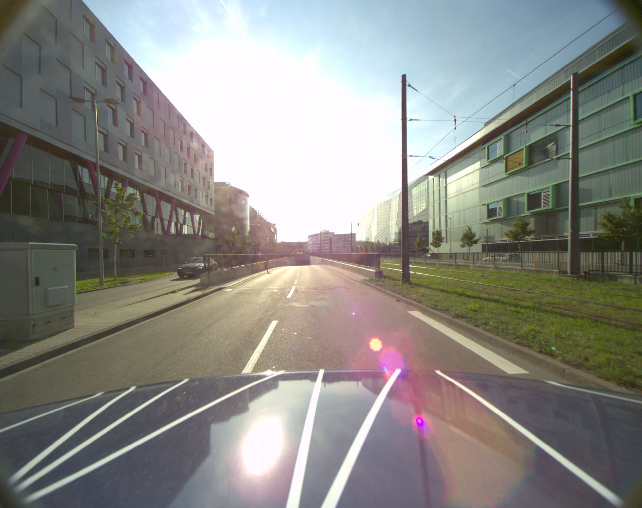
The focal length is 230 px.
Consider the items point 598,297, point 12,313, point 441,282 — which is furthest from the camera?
point 441,282

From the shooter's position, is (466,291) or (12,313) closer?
(12,313)

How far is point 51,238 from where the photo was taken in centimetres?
2016

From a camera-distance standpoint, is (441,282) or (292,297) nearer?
(292,297)

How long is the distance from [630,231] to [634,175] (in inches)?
323

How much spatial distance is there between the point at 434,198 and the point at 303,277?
56.8 meters

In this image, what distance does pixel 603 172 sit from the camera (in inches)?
1038

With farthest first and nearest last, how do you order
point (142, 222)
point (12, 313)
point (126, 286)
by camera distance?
point (142, 222) → point (126, 286) → point (12, 313)

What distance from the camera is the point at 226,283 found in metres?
14.0

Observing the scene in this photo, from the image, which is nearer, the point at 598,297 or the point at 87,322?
the point at 87,322

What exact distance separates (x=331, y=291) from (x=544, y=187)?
132 ft

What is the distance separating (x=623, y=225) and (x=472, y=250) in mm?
26604

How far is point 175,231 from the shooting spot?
42857 millimetres

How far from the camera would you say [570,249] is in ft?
35.3

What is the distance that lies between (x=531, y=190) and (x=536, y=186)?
81 cm

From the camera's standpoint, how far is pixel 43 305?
4.24 m

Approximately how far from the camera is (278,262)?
44.0 m

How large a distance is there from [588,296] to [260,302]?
1106 cm

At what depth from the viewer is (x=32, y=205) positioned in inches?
782

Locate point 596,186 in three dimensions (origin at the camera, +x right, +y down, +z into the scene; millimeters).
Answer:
(32899, -8356, 27012)

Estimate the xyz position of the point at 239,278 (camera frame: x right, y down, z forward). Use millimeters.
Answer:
(-6388, 1673, 17435)

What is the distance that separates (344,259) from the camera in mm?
23599

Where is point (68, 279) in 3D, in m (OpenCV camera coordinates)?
(-5.29, 0.49, 4.71)
